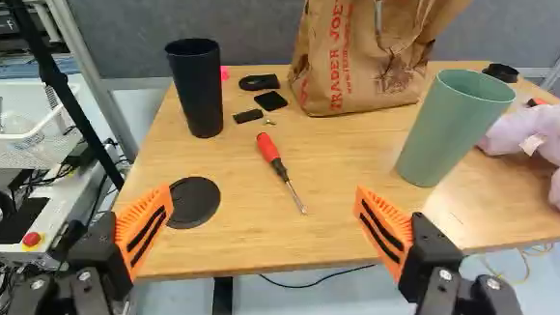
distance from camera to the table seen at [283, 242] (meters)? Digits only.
0.303
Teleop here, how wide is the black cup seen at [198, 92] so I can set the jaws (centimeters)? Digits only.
7.6
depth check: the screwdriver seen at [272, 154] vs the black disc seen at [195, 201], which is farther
screwdriver
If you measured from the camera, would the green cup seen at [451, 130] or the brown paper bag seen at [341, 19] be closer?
green cup
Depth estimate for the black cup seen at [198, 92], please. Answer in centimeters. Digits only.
39.5
